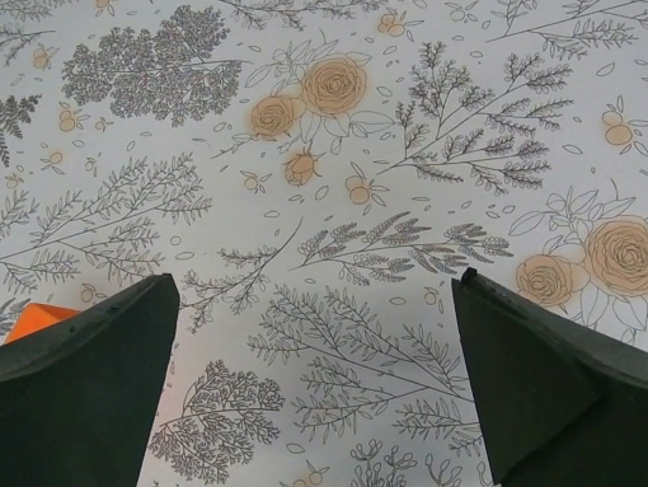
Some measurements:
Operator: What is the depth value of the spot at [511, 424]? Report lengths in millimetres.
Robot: around 104 mm
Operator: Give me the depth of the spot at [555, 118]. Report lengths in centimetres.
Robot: around 26.3 cm
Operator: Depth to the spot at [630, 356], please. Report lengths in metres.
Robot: around 0.081 m
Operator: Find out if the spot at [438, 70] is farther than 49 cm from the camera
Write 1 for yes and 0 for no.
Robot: 0
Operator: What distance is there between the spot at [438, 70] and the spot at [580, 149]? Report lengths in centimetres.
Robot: around 8.8 cm
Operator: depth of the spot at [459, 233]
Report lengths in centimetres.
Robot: around 25.8 cm
